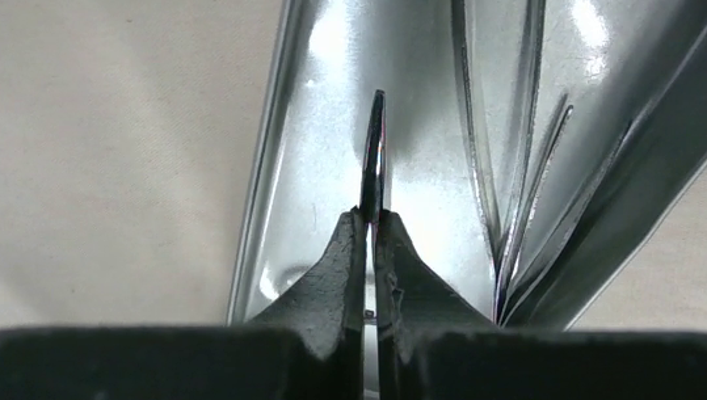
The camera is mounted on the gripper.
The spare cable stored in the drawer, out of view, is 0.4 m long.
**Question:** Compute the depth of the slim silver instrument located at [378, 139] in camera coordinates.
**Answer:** 14.9 cm

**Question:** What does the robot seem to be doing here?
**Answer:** Gripping a slim metal instrument

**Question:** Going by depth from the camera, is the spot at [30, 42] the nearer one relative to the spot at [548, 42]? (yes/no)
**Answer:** no

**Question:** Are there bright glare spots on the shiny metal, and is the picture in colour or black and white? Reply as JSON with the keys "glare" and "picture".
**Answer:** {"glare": true, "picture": "colour"}

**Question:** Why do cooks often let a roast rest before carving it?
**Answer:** Resting helps the meat hold on to its juices when it is sliced.

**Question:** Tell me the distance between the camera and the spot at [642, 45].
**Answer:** 12.2 cm

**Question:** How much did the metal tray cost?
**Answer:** I can't tell the tray's price from a photo.

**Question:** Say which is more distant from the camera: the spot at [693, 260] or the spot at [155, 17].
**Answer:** the spot at [693, 260]

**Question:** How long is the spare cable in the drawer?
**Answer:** 0.4 m

